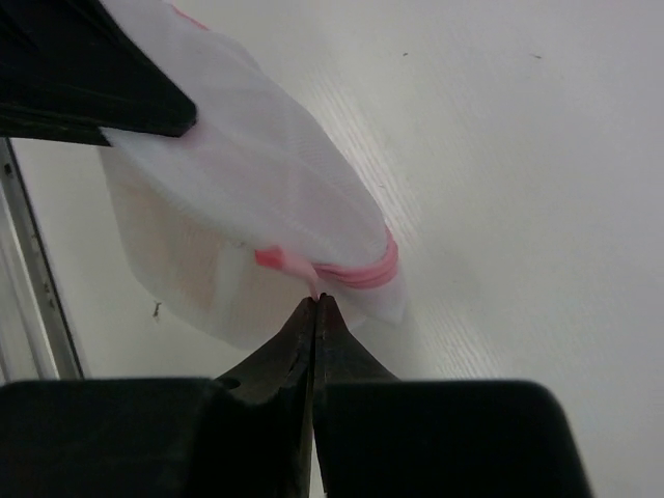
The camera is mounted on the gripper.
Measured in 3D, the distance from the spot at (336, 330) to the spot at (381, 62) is 26.7 centimetres.
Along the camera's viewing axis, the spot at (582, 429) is 26.6 centimetres out.
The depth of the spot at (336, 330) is 10.7 centimetres.
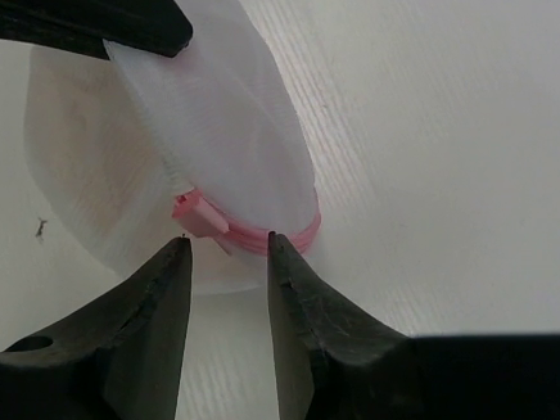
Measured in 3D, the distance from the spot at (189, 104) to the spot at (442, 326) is 20.8 centimetres.
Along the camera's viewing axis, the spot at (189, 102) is 14.7 centimetres out.
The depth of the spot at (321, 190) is 30.6 centimetres.
